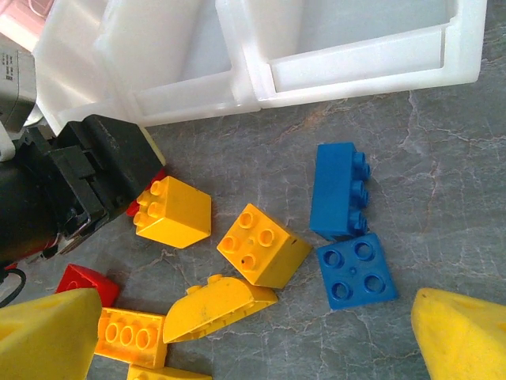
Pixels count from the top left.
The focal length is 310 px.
<question>Suppose a detector swapped the horizontal pixel positions of the blue brick at (357,280) and the yellow brick at (262,248), with x growing rightward. Would the x-value it gives the blue brick at (357,280) be too small or too large?</question>
<answer>too small</answer>
<question>Is pulling the blue brick at (357,280) to the left in the photo a way to move it away from the yellow brick at (262,248)?</question>
<answer>no</answer>
